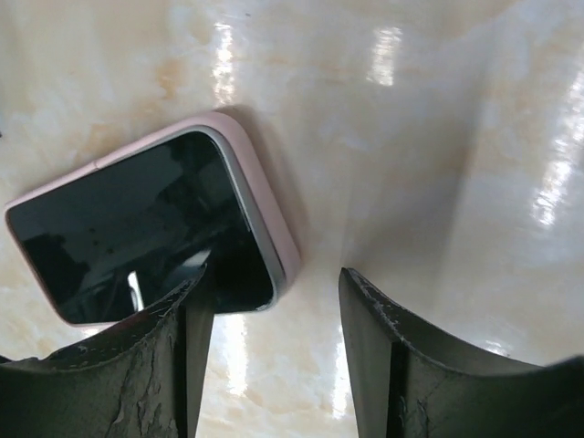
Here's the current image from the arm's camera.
<question>Please report the distance between the lens and the pink case at (271, 205). (in cm) Just the number.</question>
<answer>14.8</answer>
<question>Between the spot at pixel (476, 351) and the spot at pixel (530, 75), which is further from where the shot was taken?</question>
<answer>spot at pixel (530, 75)</answer>
<question>Can you see whether the spot at pixel (64, 47) or the spot at pixel (181, 328) is farther from the camera?</question>
<answer>spot at pixel (64, 47)</answer>
<question>I need to know which is nearer the camera, the spot at pixel (457, 207) or the spot at pixel (176, 255).</question>
<answer>spot at pixel (457, 207)</answer>
